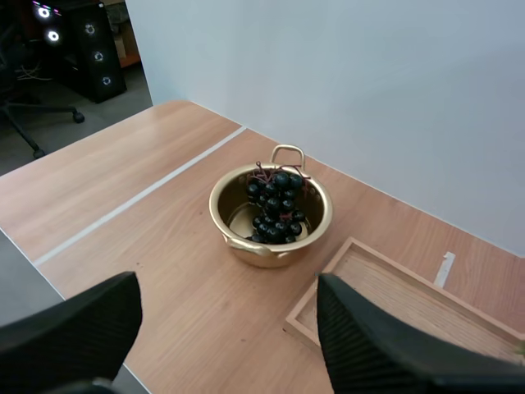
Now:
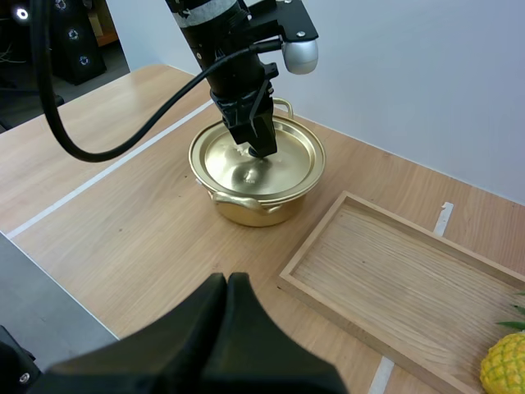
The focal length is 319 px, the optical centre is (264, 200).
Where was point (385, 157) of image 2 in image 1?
[391, 203]
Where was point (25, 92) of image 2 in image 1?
[49, 108]
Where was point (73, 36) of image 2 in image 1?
[98, 58]
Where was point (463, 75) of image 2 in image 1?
[466, 136]
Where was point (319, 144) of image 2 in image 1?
[328, 193]
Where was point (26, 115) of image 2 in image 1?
[49, 130]
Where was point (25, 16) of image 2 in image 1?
[55, 37]
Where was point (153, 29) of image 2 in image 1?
[178, 67]
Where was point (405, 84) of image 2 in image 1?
[412, 138]
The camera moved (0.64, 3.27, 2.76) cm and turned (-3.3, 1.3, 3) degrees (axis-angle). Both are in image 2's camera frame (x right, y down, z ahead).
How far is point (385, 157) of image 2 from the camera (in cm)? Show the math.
Match in image 1: (391, 203)
Lens distortion: small
Corrected for the turn = (391, 203) rotated by (3.3, -1.3, -3) degrees = (382, 178)
Disparity in y = 178 - 157 = 21 px
Pixels from centre = 178 - 200 = -22 px
Depth = (focal length * move down - pixels from centre * move ahead) / disparity = (319 * 3.27 - (-22) * 2.76) / 21 = (1043.13 - (-60.72)) / 21 = 1103.85 / 21 = 52.6 cm
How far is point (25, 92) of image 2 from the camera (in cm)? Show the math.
Match in image 1: (49, 108)
Lens distortion: small
Corrected for the turn = (49, 108) rotated by (3.3, -1.3, -3) degrees = (29, 98)
Disparity in y = 98 - 92 = 6 px, too small to triangulate
Estimated depth: about 200.7 cm
